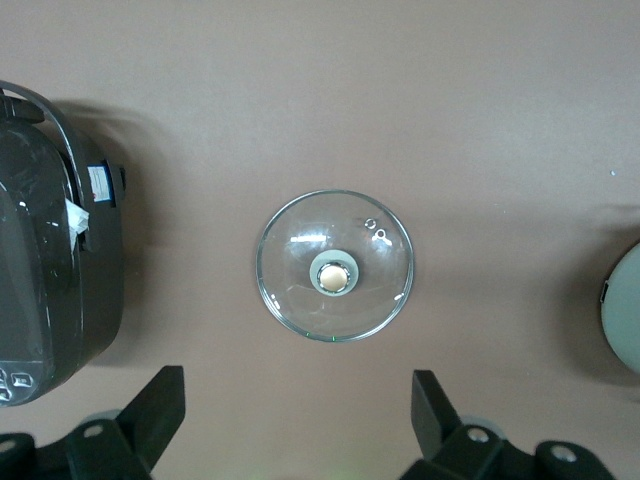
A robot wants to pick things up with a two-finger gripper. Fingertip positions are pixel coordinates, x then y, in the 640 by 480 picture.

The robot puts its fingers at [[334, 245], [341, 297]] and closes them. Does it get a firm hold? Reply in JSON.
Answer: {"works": true}

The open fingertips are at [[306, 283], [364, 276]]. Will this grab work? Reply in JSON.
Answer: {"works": true}

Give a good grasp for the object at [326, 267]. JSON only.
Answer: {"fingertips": [[304, 271], [364, 272]]}

